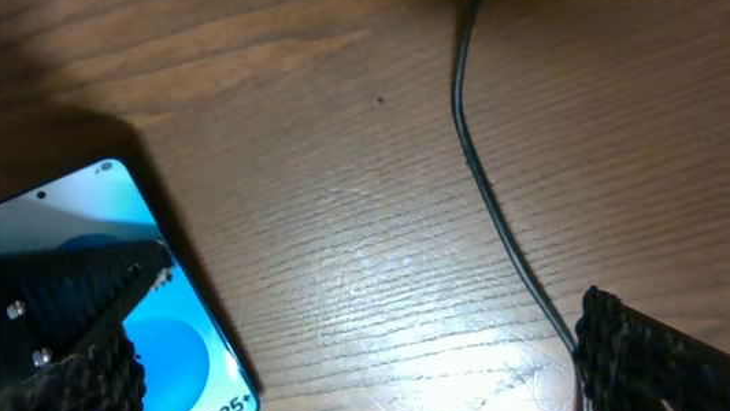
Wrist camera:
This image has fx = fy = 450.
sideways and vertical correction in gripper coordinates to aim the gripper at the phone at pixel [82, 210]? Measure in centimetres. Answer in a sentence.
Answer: To line the gripper up with the phone at pixel [82, 210] in its own frame, it should move 12.2 cm left and 2.2 cm down.
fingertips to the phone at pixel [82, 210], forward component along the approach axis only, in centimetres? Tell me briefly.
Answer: 11.1 cm or so.
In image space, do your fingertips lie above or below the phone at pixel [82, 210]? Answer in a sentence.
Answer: The fingertips appear below the phone at pixel [82, 210] in the photo.
